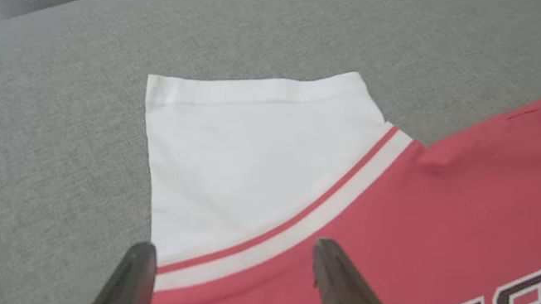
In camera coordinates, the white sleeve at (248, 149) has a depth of 23.7 cm.
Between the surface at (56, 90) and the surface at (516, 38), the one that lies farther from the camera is the surface at (516, 38).
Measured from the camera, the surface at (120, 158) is 22.3 cm away.
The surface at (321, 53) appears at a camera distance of 29.4 cm.
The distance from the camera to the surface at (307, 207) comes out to 22.1 cm.
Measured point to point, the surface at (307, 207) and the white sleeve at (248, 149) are 4.8 cm apart.
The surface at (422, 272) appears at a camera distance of 21.3 cm.
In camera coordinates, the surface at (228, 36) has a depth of 29.2 cm.
